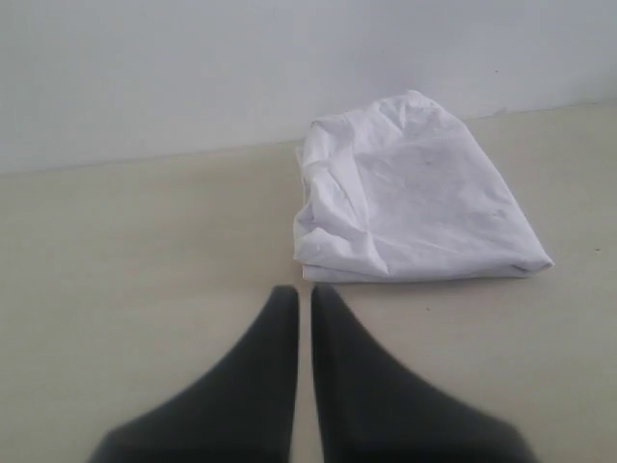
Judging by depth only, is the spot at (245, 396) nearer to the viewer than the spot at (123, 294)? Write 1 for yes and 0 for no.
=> 1
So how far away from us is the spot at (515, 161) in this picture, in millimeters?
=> 570 mm
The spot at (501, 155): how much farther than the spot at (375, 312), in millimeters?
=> 212 mm
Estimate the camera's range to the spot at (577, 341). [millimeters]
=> 336 mm
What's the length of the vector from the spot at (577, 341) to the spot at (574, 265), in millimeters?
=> 89 mm
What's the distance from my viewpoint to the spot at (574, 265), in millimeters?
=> 404 mm
